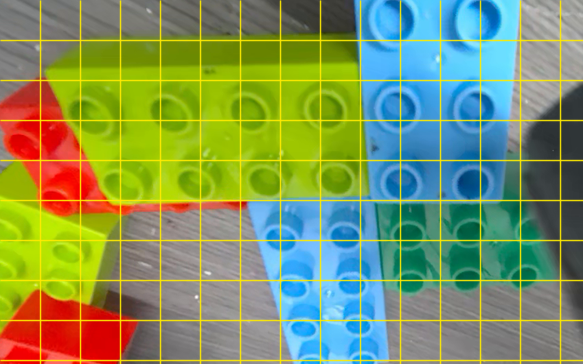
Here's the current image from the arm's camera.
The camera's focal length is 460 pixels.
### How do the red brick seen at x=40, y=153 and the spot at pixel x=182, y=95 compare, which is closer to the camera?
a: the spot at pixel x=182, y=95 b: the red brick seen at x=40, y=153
a: the spot at pixel x=182, y=95

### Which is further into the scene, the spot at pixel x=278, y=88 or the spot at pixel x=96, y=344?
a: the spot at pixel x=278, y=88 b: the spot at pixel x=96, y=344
b: the spot at pixel x=96, y=344

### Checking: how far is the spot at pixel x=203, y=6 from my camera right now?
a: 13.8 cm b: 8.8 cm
a: 13.8 cm

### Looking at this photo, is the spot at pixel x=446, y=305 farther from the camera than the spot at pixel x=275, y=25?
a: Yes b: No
a: Yes

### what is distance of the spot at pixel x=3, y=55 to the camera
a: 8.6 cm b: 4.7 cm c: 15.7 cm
c: 15.7 cm

